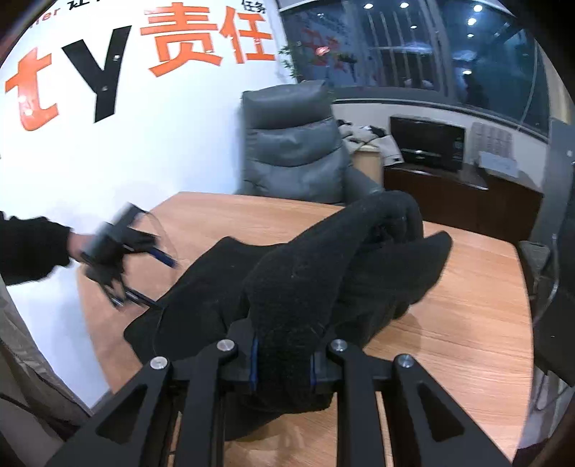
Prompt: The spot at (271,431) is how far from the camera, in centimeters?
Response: 21.2 cm.

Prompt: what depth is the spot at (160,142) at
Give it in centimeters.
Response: 91.4 cm.

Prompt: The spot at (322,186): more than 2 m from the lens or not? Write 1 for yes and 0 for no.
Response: 0

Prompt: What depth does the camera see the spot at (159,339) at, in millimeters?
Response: 348 mm.

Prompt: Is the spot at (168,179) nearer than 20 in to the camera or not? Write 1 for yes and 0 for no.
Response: 0

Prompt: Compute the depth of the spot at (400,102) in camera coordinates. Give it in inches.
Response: 47.7 in.

